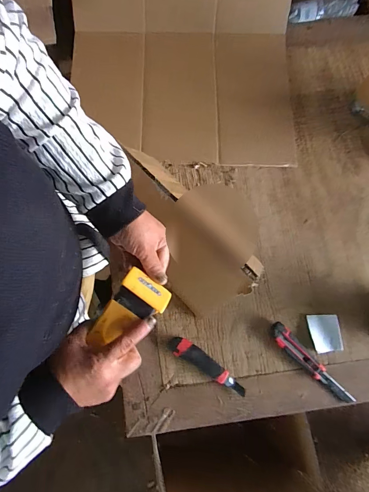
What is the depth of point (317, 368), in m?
0.626
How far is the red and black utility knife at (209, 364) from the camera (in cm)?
63.6
